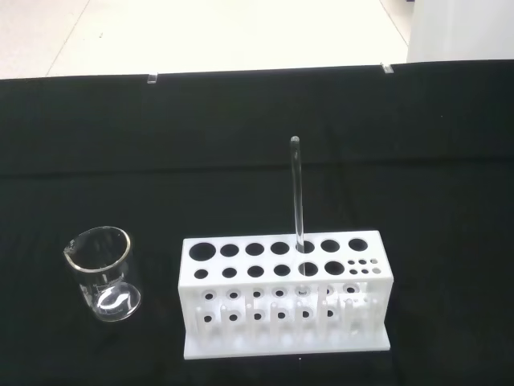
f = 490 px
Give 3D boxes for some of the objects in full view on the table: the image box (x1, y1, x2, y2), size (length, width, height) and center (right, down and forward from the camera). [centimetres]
- white test tube rack: [178, 231, 394, 359], [22.6, 9.5, 9.3], [3.2, 11.6, 55.8] cm
- glass beaker: [63, 226, 141, 322], [7.1, 6.6, 9.8], [-17.6, 9.7, 58.2] cm

